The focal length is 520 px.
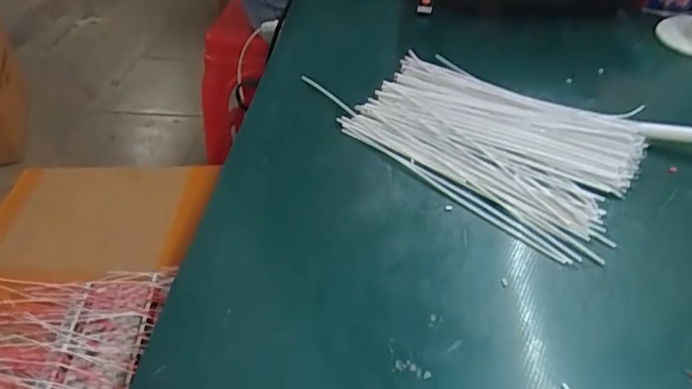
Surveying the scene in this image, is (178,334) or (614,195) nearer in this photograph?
(178,334)

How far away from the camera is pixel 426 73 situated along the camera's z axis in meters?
0.337

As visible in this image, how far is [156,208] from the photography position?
0.688m

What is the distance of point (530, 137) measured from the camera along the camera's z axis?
0.943 ft

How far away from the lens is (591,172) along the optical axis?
0.880 ft

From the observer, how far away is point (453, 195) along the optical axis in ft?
0.869

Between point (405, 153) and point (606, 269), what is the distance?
4.52 inches

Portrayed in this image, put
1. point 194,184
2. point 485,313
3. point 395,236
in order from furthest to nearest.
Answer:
1. point 194,184
2. point 395,236
3. point 485,313

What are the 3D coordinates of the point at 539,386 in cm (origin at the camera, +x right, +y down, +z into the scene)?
(6.9, 6.8, 18.6)

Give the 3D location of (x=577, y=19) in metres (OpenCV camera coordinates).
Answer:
(0.198, -0.149, 0.449)

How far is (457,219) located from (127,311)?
0.437 metres

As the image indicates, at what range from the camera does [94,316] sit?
559 mm

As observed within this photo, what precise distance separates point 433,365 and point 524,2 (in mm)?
349

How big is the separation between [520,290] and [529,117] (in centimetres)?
12.2

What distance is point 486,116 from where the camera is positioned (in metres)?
0.305

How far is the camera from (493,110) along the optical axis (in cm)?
30.7

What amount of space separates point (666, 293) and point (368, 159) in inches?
5.95

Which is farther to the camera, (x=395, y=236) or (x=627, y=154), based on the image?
(x=627, y=154)

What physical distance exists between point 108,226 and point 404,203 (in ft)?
1.853

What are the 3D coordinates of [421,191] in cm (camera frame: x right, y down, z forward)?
(3.8, -0.2, 26.6)

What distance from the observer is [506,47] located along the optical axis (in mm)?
467

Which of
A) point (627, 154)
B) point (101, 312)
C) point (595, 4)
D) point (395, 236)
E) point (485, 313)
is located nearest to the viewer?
point (485, 313)

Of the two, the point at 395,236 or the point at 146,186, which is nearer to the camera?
the point at 395,236
